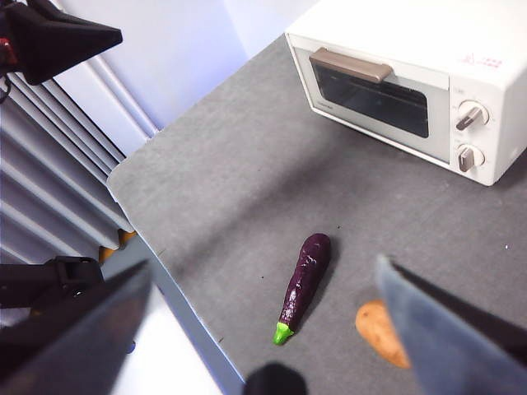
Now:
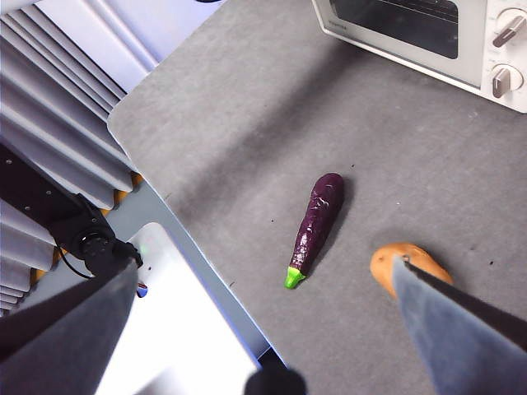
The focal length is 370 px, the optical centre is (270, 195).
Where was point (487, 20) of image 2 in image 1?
[451, 108]
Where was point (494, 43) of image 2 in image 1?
[457, 126]
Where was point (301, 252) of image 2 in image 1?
[290, 307]
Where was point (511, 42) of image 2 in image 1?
[471, 127]
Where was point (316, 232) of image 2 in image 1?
[304, 288]
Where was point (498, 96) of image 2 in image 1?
[464, 170]
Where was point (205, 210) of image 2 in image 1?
[198, 266]
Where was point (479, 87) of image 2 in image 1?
[448, 162]
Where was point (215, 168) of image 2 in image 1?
[209, 226]
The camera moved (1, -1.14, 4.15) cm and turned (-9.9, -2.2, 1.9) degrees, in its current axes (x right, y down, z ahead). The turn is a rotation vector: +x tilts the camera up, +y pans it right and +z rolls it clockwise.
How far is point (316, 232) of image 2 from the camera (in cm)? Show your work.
In image 1: (304, 288)
Lens distortion: small
Corrected for the turn = (304, 288) rotated by (9.9, 2.2, -1.9) degrees = (319, 221)
Shift in y = 221 - 232 = -11 px
Pixels from centre = 221 - 195 = 26 px
Depth = (focal length * move down - pixels from centre * move ahead) / shift = (370 * (-1.14) - 26 * 4.15) / (-11) = (-421.8 - 107.9) / (-11) = -529.7 / (-11) = 48.2 cm
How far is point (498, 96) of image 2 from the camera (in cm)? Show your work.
In image 1: (464, 170)
Lens distortion: small
Corrected for the turn = (464, 170) rotated by (9.9, 2.2, -1.9) degrees = (486, 96)
Shift in x = 486 - 498 = -12 px
Pixels from centre = 486 - 270 = 216 px
Depth = (focal length * move right - pixels from centre * move ahead) / shift = (370 * 1 - 216 * 4.15) / (-12) = (370 - 896.4) / (-12) = -526.4 / (-12) = 43.9 cm
